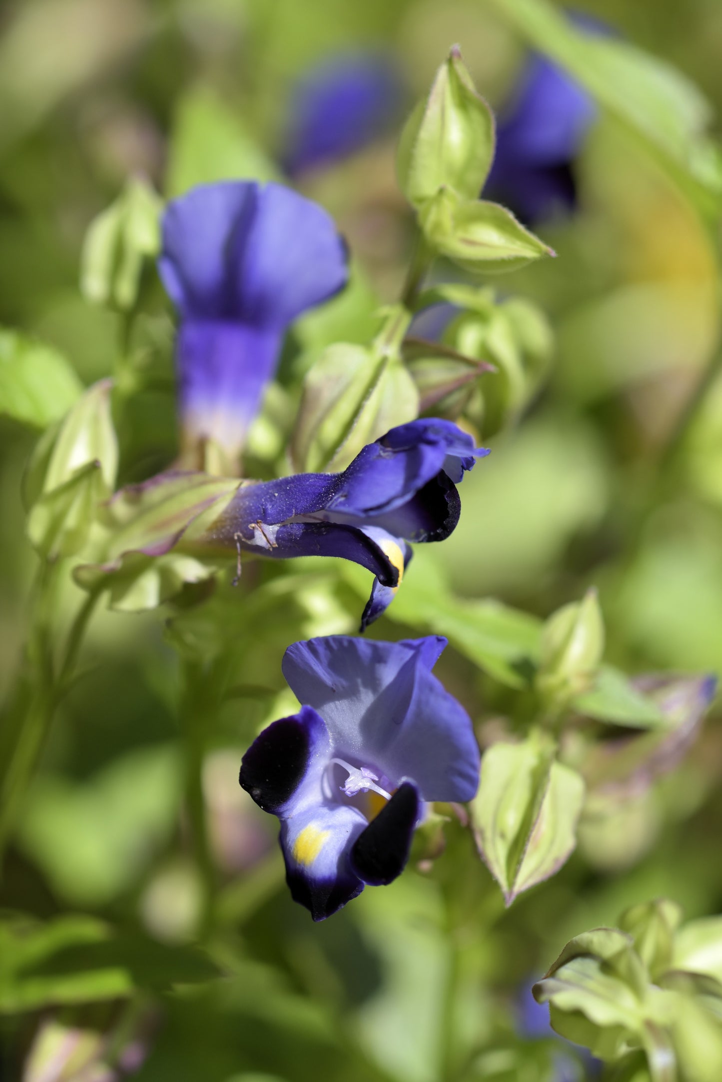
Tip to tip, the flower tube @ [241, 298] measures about 3.3 cm.
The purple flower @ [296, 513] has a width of 1.6 cm.
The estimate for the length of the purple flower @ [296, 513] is 4.2 cm.
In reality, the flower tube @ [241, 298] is 1.9 cm wide.
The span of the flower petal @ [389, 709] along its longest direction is 2.1 cm.
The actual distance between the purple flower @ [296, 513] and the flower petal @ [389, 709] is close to 2.2 cm.
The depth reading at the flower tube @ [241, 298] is 20.6 cm.
